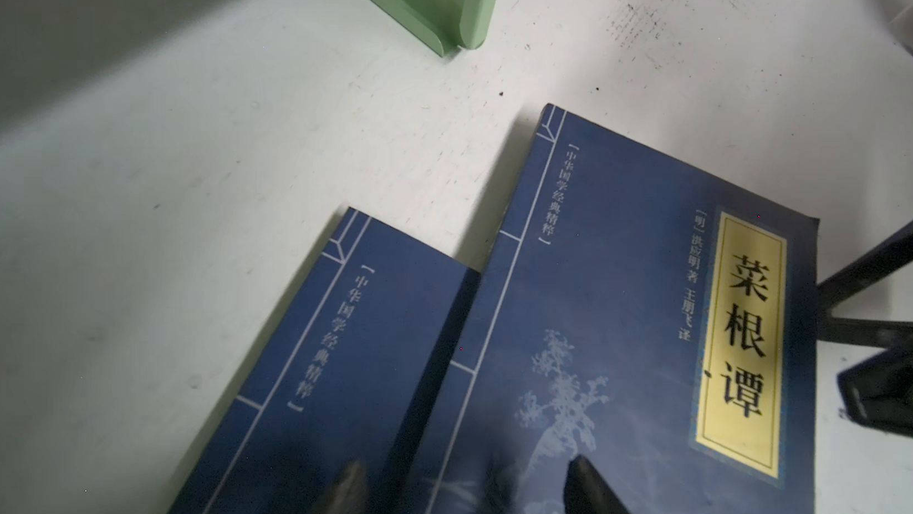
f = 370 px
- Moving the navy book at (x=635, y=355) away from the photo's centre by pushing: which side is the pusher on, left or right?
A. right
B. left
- B. left
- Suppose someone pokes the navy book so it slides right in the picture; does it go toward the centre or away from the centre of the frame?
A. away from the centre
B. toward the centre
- A. away from the centre
